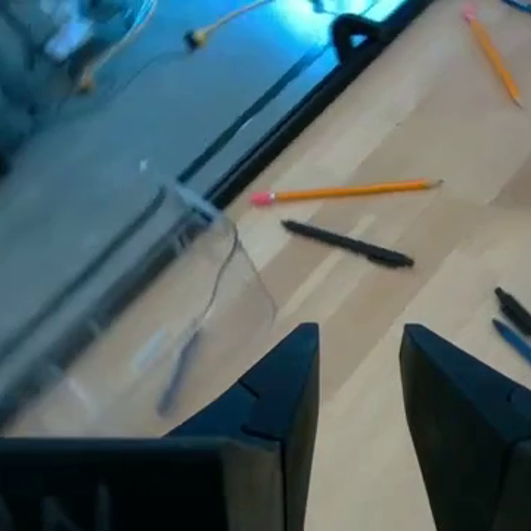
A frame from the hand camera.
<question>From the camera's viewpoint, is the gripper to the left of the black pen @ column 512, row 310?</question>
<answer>Yes</answer>
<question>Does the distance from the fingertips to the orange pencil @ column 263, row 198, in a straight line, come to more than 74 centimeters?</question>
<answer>No</answer>
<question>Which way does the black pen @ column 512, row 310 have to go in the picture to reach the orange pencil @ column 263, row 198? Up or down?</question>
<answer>Up</answer>
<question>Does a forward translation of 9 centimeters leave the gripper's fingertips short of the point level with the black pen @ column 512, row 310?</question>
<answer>Yes</answer>
